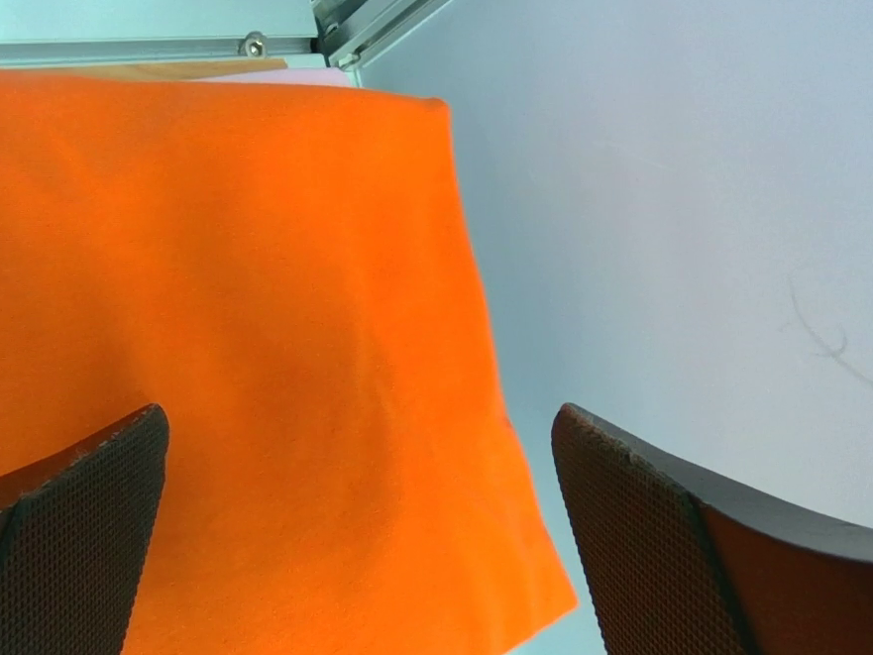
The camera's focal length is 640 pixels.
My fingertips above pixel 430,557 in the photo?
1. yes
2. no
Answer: 1.
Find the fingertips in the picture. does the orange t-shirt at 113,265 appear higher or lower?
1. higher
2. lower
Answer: 1.
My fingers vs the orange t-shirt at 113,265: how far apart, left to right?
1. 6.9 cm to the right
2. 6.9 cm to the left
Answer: 2.
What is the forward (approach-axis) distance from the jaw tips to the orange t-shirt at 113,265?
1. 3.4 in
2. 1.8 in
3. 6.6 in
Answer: 2.
